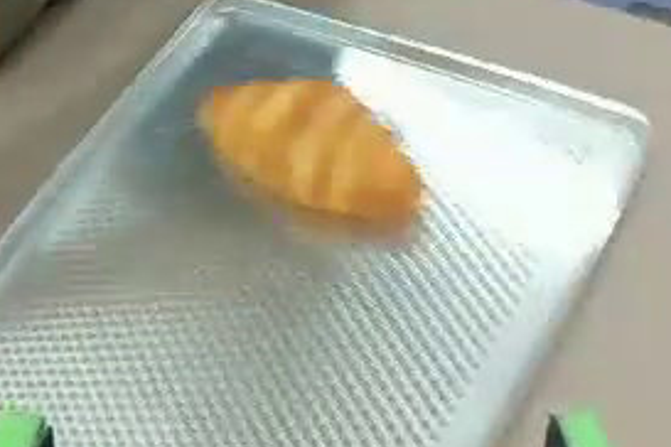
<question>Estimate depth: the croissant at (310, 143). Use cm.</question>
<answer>45.6</answer>
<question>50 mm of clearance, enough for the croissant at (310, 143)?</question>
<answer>no</answer>
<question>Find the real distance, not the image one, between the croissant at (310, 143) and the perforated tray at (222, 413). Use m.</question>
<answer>0.144</answer>
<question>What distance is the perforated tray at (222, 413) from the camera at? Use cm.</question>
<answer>42.8</answer>
